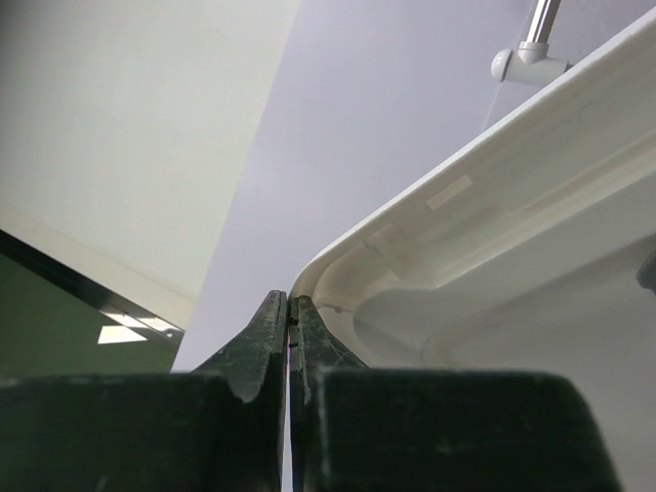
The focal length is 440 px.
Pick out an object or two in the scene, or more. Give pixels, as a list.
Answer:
- tub (517, 215)

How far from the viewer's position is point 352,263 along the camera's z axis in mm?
156

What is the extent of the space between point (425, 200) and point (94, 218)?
3.942 ft

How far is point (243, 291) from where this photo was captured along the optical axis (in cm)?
74.5

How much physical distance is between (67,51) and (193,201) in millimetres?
676

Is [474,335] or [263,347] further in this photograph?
[474,335]

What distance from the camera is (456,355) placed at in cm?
19.4

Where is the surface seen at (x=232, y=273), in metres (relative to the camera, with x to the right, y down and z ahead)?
(-0.167, 0.047, 0.758)

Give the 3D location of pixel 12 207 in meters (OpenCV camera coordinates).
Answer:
(-0.959, -0.118, 1.269)

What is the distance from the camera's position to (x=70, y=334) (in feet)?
3.794

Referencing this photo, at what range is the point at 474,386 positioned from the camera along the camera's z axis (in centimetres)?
3.5

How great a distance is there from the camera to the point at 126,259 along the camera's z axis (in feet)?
3.622

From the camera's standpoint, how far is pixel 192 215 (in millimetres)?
1052

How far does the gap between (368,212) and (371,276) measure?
1.707 feet

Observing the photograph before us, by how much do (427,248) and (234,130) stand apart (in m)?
0.950

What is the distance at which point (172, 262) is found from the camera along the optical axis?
105.7 centimetres

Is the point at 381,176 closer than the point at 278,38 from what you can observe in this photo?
Yes

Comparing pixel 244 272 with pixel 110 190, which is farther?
pixel 110 190
